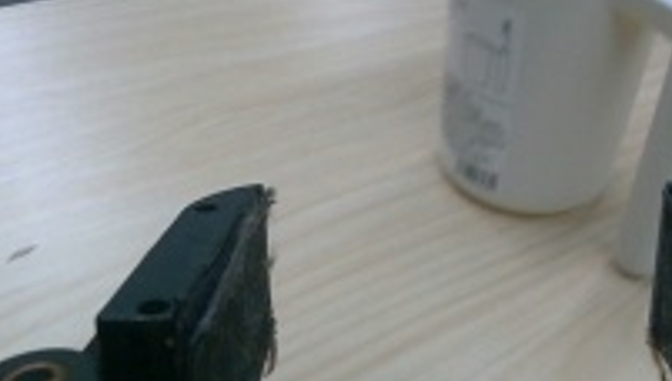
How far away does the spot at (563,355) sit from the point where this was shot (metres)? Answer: 0.219 metres
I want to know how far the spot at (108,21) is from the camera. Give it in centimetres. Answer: 39.6 centimetres
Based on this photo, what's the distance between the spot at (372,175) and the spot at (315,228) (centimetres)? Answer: 3.9 centimetres
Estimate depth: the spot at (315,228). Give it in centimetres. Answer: 26.5 centimetres
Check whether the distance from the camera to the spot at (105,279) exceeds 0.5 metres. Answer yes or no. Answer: no
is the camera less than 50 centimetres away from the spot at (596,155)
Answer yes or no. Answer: yes
